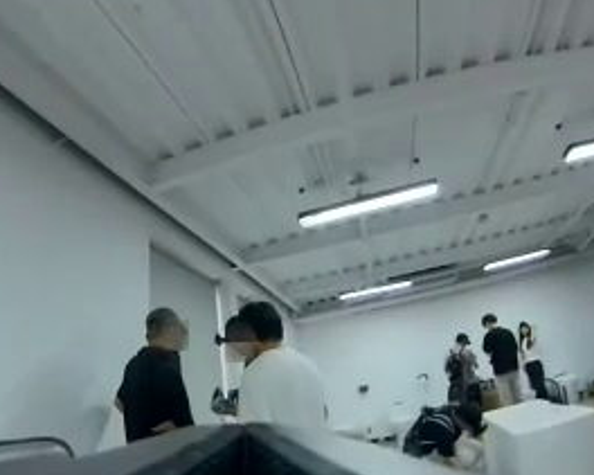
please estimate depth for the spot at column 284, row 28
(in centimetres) about 163.6 centimetres
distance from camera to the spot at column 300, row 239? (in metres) about 3.961 metres
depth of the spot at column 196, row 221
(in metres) about 2.991 metres
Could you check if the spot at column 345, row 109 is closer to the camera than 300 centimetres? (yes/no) yes
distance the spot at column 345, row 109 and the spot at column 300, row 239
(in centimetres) about 203.3 centimetres
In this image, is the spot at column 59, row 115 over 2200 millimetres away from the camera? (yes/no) no
